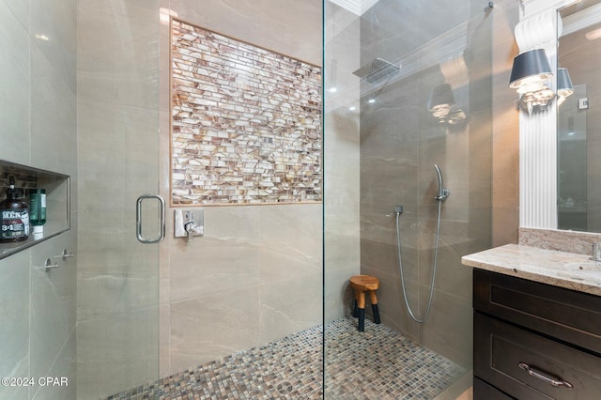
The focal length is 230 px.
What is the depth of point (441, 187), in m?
1.66
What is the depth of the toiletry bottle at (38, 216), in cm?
102.0
